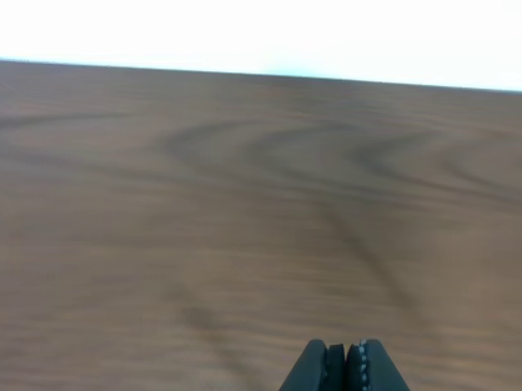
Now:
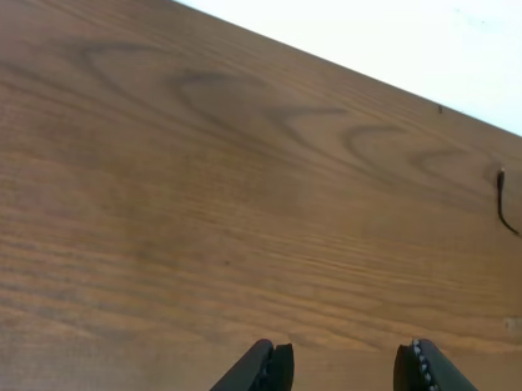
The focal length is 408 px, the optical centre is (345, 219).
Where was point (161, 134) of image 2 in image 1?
[250, 201]
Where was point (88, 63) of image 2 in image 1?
[180, 151]
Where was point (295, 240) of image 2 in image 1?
[403, 286]
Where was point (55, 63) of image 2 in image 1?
[154, 159]
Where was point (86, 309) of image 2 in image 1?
[197, 388]
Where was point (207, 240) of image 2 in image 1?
[307, 301]
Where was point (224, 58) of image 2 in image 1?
[300, 112]
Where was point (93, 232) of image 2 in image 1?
[197, 310]
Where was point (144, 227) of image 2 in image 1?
[243, 298]
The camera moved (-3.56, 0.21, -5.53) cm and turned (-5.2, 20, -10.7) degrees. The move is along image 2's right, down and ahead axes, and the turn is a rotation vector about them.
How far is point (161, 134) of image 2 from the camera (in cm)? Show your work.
Same point in image 1: (250, 201)
Lens distortion: small
Corrected for the turn = (250, 201) rotated by (5.2, -20, 10.7) degrees = (88, 122)
Shift in x = 88 - 161 = -73 px
Pixels from centre = 88 - 345 = -257 px
Depth = (focal length * move right - pixels from centre * move ahead) / shift = (408 * (-3.56) - (-257) * (-5.53)) / (-73) = (-1452.48 - 1421.21) / (-73) = -2873.69 / (-73) = 39.4 cm
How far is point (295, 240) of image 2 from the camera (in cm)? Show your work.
Same point in image 1: (403, 286)
Lens distortion: small
Corrected for the turn = (403, 286) rotated by (5.2, -20, 10.7) degrees = (250, 245)
Shift in x = 250 - 295 = -45 px
Pixels from centre = 250 - 345 = -95 px
Depth = (focal length * move right - pixels from centre * move ahead) / shift = (408 * (-3.56) - (-95) * (-5.53)) / (-45) = (-1452.48 - 525.35) / (-45) = -1977.83 / (-45) = 44.0 cm
